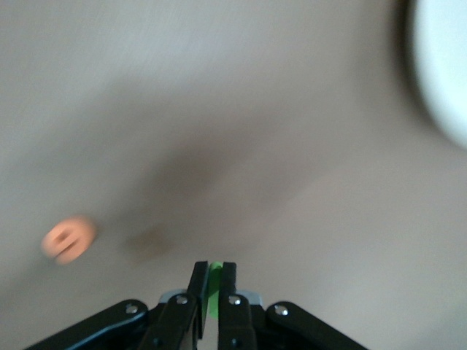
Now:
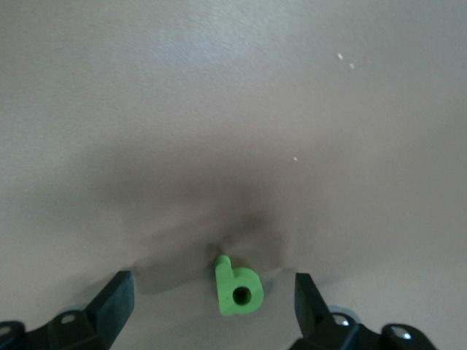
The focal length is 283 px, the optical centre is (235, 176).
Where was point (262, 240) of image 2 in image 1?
out of view
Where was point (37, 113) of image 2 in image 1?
out of view
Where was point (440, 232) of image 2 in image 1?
out of view
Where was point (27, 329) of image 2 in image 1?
on the gripper
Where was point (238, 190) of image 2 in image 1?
out of view
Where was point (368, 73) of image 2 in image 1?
out of view
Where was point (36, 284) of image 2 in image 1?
out of view
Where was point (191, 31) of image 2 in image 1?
out of view
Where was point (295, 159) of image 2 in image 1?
out of view
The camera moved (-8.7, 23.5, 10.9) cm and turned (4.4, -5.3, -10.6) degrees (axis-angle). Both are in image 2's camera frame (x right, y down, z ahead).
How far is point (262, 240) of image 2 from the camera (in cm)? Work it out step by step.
In image 1: out of view, so can't triangulate
Depth ≈ 15.1 cm
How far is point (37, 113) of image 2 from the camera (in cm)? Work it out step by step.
In image 1: out of view, so can't triangulate
Depth ≈ 12.9 cm
